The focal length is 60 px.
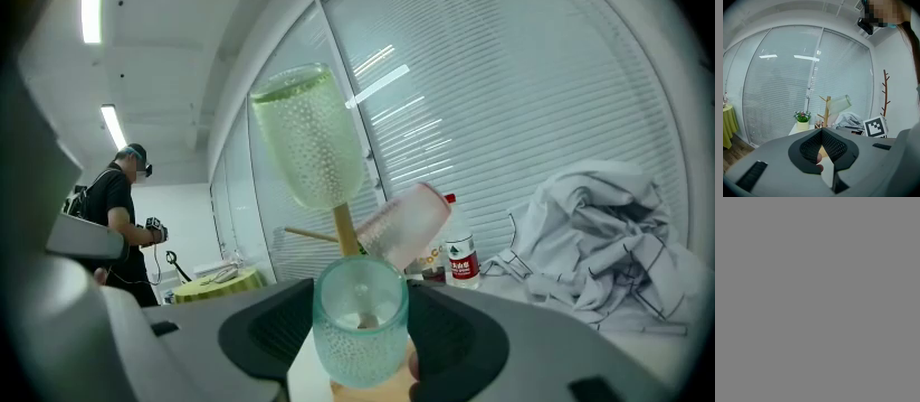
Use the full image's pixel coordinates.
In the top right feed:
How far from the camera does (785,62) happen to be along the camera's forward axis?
0.596 meters

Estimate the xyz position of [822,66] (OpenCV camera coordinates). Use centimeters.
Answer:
(1.6, -41.3, 68.8)

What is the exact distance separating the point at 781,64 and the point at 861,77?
1.185 m

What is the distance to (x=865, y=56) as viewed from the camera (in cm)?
82.6

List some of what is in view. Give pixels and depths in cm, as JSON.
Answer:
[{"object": "tree", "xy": [826, 112], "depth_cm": 31.1}]

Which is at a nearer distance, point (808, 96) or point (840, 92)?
point (808, 96)

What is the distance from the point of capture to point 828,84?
2.314 ft

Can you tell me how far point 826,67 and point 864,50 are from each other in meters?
1.024

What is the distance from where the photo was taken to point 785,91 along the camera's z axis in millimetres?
607

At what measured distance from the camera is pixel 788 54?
59.6 centimetres

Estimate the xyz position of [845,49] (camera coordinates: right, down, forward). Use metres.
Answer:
(0.395, -0.824, 0.746)

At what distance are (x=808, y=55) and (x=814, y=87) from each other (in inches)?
16.92

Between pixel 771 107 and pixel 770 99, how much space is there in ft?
0.312

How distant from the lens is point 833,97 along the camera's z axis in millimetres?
721

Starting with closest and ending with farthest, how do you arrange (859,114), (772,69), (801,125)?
1. (801,125)
2. (772,69)
3. (859,114)

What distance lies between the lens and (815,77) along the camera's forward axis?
0.674m

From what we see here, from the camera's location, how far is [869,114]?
33.46 inches

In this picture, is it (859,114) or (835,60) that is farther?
(859,114)
